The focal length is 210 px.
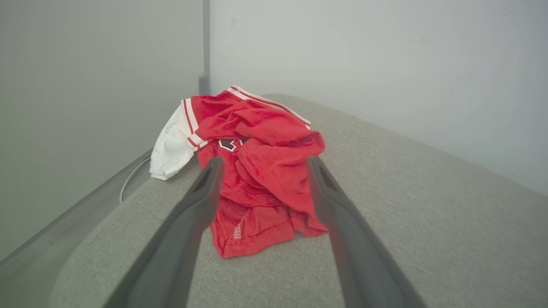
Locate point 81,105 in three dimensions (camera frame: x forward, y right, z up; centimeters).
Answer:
(44.0, -41.5, 9.2)

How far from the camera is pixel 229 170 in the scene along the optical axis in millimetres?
242

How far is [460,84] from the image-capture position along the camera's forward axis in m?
0.47

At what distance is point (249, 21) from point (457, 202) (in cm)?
65.5

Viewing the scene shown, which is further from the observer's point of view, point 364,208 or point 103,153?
point 103,153

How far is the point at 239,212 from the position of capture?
22.7 cm

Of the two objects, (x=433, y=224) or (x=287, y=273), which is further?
(x=433, y=224)

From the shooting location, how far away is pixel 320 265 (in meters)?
0.21

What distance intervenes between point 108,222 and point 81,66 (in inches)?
14.46

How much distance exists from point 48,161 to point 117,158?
163 millimetres

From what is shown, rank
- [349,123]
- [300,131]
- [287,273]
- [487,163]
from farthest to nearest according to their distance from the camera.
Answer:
[487,163] → [349,123] → [300,131] → [287,273]

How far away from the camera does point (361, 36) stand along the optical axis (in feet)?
1.67

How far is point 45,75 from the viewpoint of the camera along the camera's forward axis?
1.180 feet

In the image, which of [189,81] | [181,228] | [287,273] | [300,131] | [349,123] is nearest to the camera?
[181,228]

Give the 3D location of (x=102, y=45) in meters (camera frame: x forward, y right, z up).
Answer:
(0.429, -0.360, 0.217)

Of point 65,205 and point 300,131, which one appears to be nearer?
point 300,131

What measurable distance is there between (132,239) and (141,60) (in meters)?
0.48

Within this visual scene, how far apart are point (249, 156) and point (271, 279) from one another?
0.408ft

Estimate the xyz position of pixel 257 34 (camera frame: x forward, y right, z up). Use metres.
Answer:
(0.627, -0.043, 0.343)

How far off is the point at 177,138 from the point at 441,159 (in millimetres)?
463

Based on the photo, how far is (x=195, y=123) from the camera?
1.083ft

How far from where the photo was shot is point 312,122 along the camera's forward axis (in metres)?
0.40

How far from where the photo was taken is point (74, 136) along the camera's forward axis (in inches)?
17.78
